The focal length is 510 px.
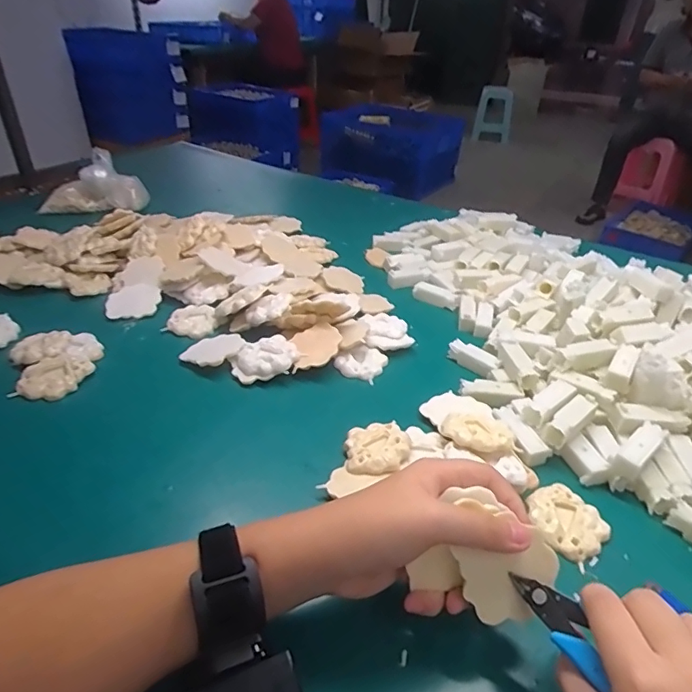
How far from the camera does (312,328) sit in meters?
0.58

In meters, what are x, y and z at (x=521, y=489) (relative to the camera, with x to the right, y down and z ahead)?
(0.144, 0.118, 0.421)

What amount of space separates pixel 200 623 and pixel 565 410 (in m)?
0.34

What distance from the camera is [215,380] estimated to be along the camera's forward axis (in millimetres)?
539

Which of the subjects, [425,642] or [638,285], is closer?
[425,642]

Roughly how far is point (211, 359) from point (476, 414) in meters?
0.28

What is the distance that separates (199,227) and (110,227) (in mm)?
139

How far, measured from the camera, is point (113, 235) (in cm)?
73.8

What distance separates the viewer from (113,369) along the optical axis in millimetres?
550

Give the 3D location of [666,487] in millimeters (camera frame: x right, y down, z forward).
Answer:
(257, 113, 409)

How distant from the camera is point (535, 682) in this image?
30.3cm

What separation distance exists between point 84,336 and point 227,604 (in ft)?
1.36

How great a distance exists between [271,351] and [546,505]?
0.30m

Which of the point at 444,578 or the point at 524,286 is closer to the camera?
the point at 444,578

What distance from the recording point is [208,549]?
290 mm

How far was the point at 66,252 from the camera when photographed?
68.5 centimetres

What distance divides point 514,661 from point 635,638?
0.327 ft

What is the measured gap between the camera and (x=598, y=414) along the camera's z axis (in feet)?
1.55

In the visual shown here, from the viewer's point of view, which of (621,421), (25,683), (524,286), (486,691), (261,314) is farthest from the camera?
(524,286)

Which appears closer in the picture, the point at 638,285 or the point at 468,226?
the point at 638,285

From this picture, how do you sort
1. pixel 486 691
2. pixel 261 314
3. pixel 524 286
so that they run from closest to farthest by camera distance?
pixel 486 691 < pixel 261 314 < pixel 524 286

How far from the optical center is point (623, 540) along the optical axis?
15.20 inches

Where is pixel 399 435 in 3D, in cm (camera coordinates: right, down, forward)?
(4.7, 7.9, 45.0)
